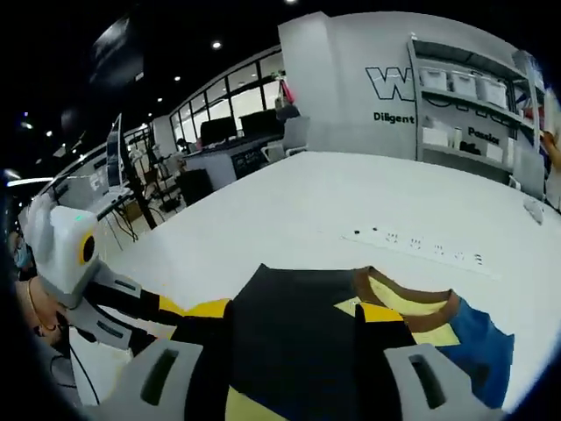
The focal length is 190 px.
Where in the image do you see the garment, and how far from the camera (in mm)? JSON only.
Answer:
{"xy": [293, 325], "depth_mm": 169}

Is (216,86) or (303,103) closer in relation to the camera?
(303,103)

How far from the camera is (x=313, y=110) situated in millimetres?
2119

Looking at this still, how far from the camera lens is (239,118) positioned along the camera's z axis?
334.4cm

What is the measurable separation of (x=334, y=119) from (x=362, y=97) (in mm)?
492

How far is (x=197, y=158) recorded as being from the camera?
2.168m

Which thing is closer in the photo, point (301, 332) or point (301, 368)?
point (301, 368)

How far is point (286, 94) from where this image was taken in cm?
200.4

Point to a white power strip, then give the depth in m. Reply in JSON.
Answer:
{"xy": [416, 244], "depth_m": 0.244}

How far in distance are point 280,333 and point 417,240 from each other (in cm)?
24.8

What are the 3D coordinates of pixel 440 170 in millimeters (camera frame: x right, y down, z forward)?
(578, -190, 525)

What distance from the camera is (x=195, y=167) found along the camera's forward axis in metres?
2.284

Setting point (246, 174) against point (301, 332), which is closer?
point (301, 332)

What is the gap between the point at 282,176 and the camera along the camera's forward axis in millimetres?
612

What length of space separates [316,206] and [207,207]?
304 millimetres

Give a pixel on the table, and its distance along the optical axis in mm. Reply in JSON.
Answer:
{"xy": [289, 202], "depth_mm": 433}

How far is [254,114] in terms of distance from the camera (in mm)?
3019

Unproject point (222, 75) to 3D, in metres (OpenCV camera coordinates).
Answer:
(-1.596, -3.332, 3.097)

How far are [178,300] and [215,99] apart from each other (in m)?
4.923

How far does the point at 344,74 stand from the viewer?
5.736 ft
